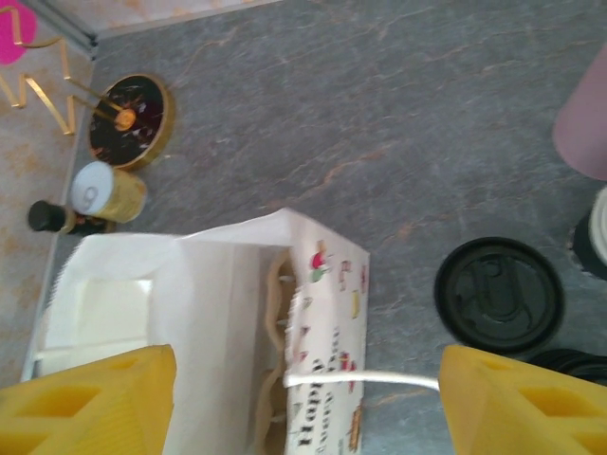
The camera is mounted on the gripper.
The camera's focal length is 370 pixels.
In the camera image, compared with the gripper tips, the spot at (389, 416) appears lower.
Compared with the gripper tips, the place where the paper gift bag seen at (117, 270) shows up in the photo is higher.
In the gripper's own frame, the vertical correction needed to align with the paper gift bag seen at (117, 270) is 5 centimeters down.
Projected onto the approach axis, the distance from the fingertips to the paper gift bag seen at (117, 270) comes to 11 centimeters.
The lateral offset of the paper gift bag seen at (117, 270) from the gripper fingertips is 11 centimeters to the left.
